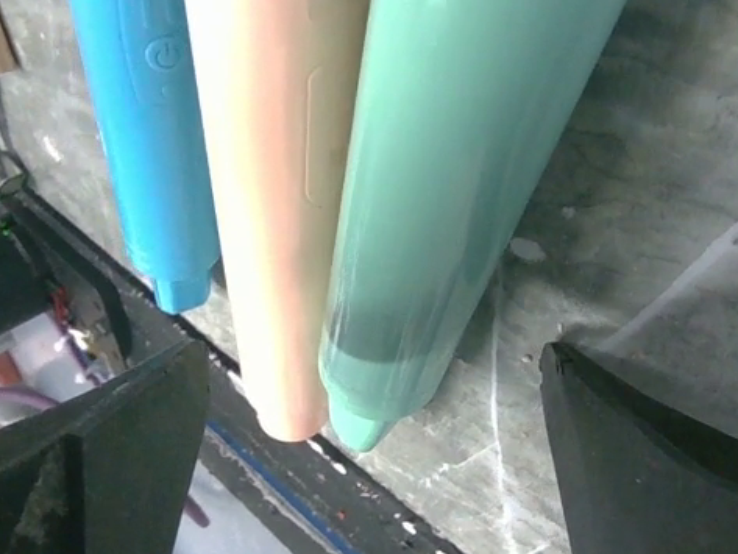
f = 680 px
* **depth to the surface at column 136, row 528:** 11cm
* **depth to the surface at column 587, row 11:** 8cm
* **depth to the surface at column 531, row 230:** 14cm
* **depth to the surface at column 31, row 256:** 42cm
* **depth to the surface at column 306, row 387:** 20cm
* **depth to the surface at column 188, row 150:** 19cm
